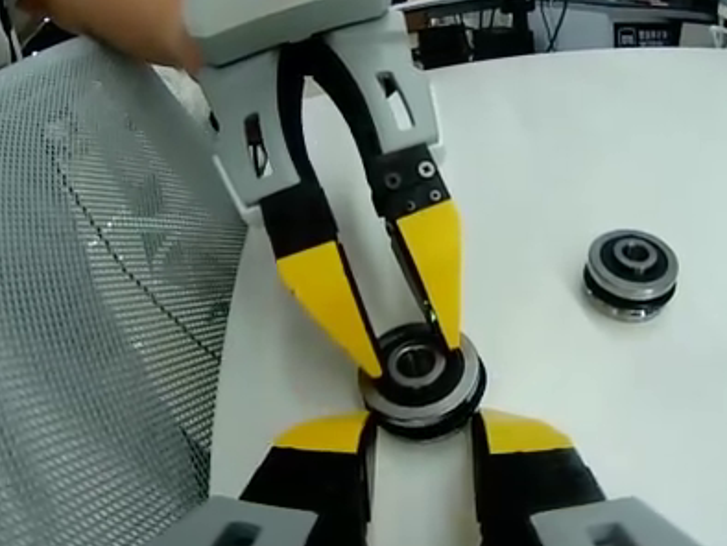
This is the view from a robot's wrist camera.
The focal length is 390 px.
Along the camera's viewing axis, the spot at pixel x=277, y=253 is 12.4 centimeters out.
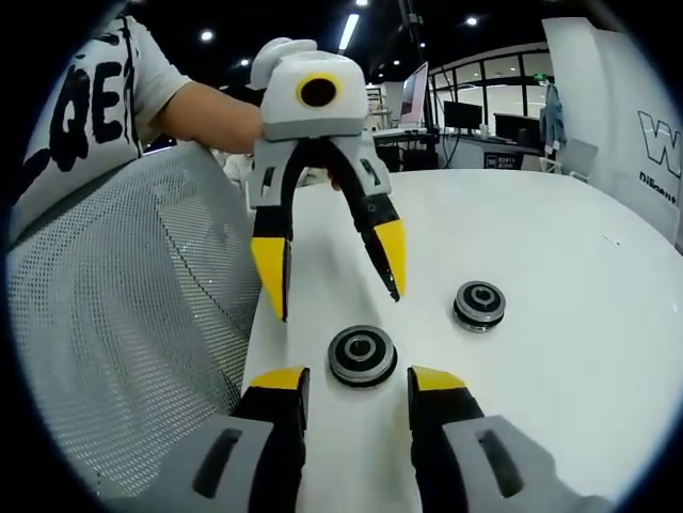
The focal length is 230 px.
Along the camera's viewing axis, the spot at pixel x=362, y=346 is 13.5 centimeters out.
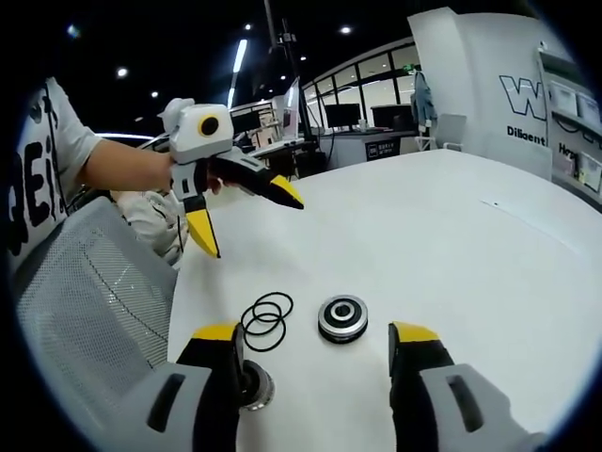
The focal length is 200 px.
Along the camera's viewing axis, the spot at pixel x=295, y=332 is 16.4 centimeters out.
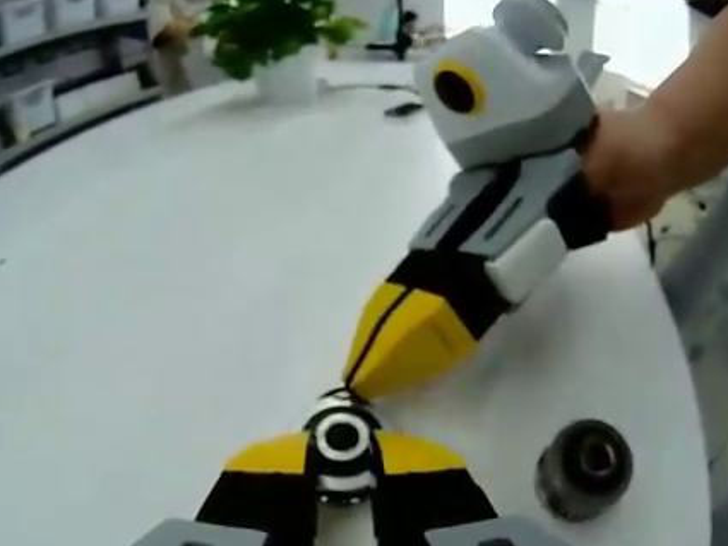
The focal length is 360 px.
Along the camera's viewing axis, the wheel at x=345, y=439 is 12.2 centimeters out.
